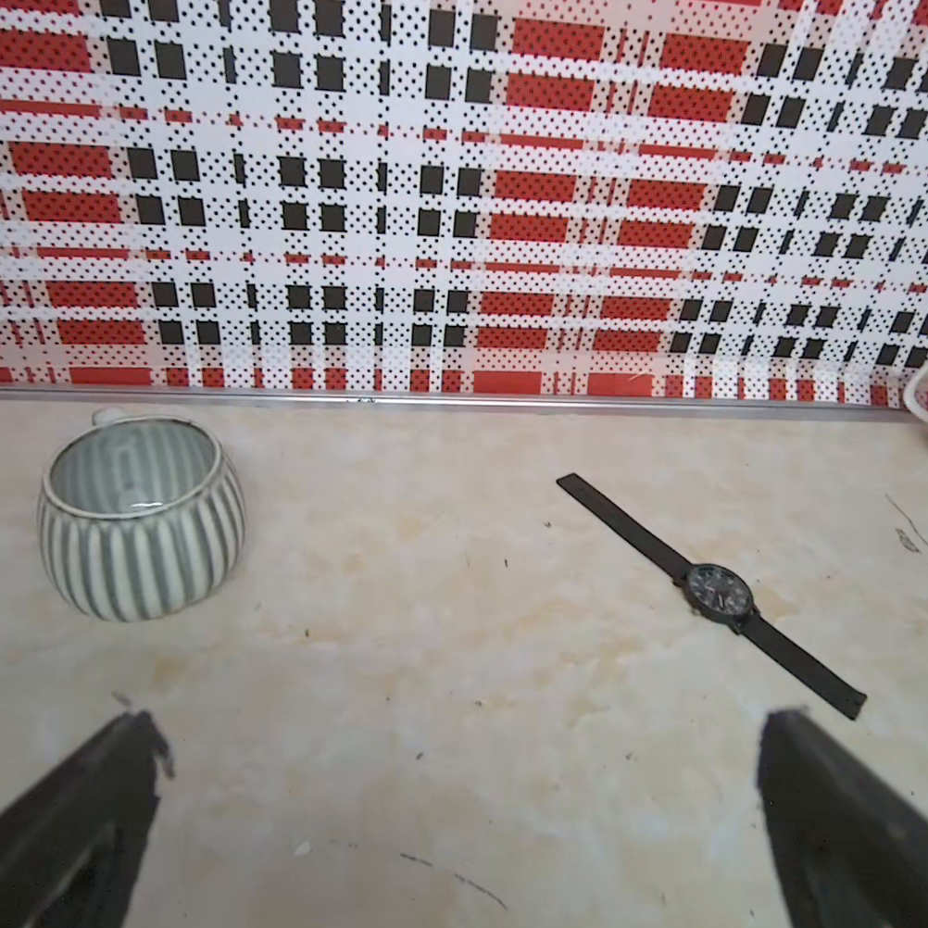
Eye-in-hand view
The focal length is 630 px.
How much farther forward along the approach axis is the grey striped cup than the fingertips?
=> about 0.180 m
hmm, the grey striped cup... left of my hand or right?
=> left
